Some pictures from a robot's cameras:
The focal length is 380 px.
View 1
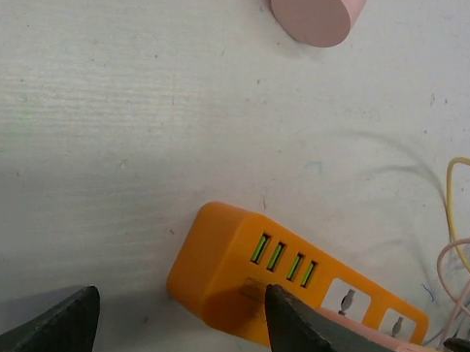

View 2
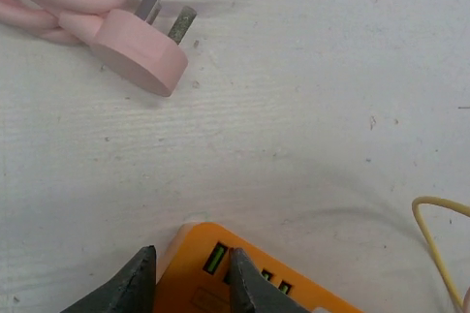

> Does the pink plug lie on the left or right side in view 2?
left
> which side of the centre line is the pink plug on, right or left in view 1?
right
